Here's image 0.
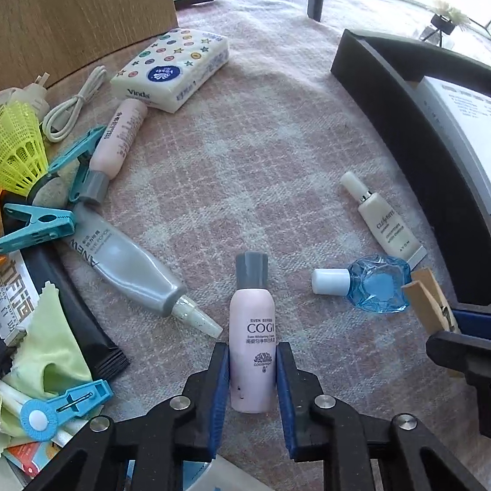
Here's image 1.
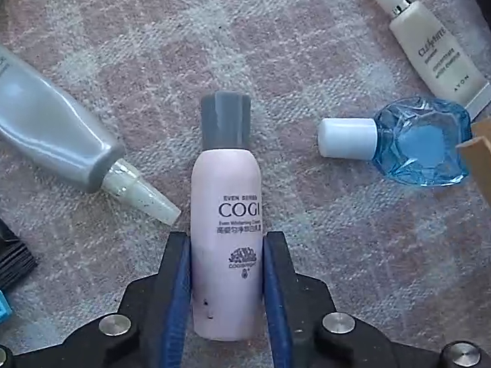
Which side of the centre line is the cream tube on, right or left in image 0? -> right
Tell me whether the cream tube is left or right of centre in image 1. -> right
